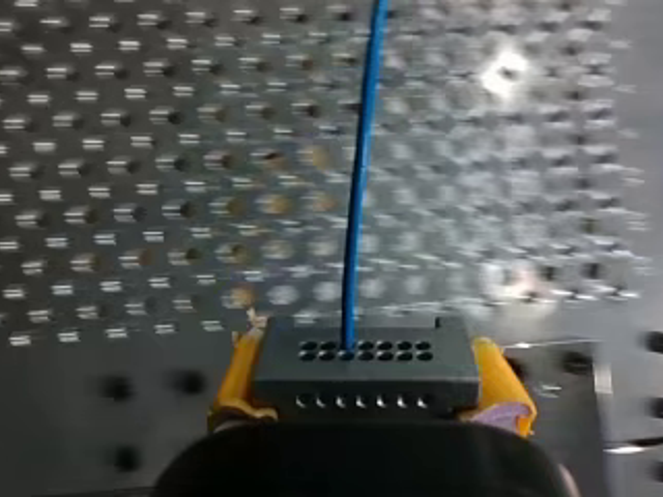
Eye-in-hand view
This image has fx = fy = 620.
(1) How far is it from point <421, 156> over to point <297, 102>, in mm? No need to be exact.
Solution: 59
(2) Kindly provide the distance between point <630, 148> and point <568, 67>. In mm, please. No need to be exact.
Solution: 46
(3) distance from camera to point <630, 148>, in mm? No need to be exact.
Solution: 280
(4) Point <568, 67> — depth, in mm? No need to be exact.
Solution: 279
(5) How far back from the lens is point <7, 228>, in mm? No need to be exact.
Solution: 268
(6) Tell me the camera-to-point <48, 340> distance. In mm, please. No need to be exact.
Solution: 268
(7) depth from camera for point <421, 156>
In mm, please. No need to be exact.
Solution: 276
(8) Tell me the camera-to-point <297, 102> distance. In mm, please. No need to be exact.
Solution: 274
